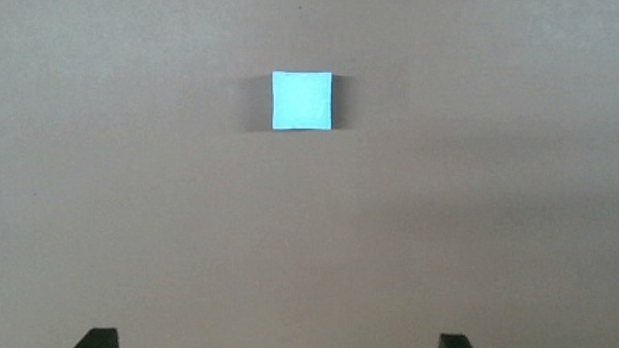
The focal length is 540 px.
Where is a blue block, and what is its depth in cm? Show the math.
Pixel: (301, 94)
Edge pixels: (273, 100), (330, 100)
Span in pixels = 330 − 273 = 57 px
Real span ≈ 5.9 cm
Distance = focal length × real span / span in pixels = 540 × 5.9 / 57 = 55.9 cm
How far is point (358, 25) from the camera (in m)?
0.611
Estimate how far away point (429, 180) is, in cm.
63.3
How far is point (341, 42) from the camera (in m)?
0.614
